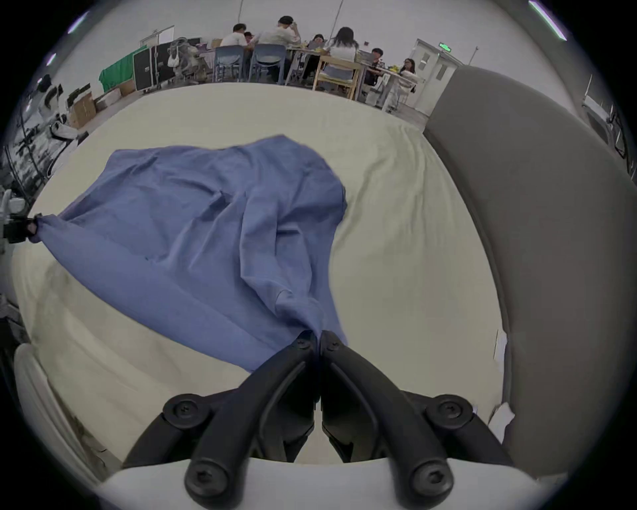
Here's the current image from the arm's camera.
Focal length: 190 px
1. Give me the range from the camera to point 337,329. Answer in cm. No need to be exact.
I'd say 23 cm.
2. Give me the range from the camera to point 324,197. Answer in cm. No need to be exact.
I'd say 31 cm.
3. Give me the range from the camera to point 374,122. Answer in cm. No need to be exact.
I'd say 63 cm.
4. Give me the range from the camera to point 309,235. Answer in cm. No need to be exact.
I'd say 28 cm.
